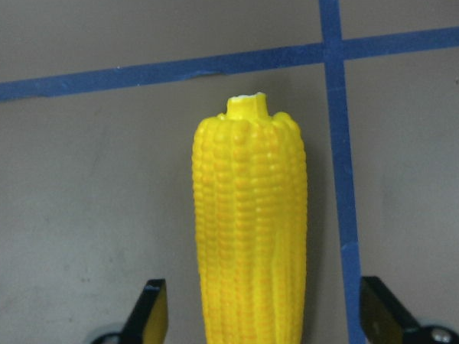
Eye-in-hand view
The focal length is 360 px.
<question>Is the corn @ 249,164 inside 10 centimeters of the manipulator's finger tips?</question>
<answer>yes</answer>
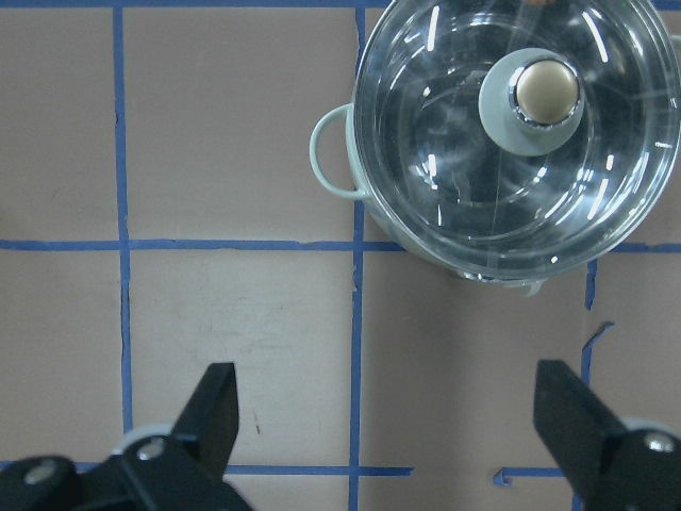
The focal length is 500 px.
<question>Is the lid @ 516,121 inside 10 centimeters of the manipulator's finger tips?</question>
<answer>no</answer>
